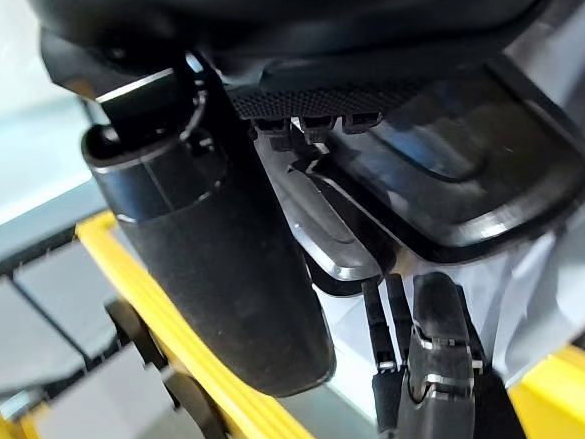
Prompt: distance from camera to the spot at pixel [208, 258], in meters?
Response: It's 0.067 m away.

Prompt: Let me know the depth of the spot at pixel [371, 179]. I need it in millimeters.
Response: Close to 284 mm.

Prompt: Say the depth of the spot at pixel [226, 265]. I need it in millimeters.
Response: It's 69 mm away.

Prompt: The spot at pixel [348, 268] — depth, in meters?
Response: The spot at pixel [348, 268] sits about 0.378 m away.

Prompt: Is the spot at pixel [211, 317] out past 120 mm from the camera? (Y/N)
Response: N

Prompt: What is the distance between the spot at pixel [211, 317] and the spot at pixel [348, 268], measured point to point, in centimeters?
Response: It's about 31.6 cm.

